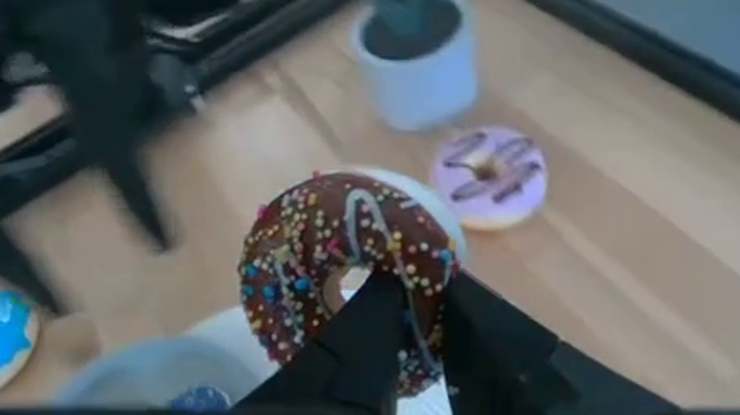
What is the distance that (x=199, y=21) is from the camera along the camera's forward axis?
0.636ft

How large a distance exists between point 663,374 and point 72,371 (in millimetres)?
407

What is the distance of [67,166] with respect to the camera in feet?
1.765

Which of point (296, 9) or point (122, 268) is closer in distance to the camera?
point (122, 268)

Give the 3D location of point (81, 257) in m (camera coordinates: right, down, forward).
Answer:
(-0.252, 0.043, 0.478)

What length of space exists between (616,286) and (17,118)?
0.622m

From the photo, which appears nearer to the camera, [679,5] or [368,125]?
[368,125]

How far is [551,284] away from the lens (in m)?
0.370

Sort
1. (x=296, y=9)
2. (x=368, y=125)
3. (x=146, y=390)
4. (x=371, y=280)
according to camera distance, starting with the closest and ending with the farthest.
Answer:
(x=371, y=280) → (x=146, y=390) → (x=368, y=125) → (x=296, y=9)

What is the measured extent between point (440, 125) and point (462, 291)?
1.271 ft

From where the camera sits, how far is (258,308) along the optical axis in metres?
0.112

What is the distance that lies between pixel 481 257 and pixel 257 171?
213mm

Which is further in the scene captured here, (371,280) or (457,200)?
(457,200)

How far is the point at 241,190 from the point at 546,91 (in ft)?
0.892

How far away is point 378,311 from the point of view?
0.281ft

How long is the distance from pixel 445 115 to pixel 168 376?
0.959 feet

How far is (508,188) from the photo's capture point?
386 millimetres

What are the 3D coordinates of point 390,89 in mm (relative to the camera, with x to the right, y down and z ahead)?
(16, -94, 443)

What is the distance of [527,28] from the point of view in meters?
0.515

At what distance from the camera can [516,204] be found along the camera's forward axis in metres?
0.382

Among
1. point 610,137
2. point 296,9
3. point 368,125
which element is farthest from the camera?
point 296,9

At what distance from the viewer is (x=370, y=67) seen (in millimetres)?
434

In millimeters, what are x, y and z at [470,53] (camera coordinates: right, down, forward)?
(80, -123, 445)
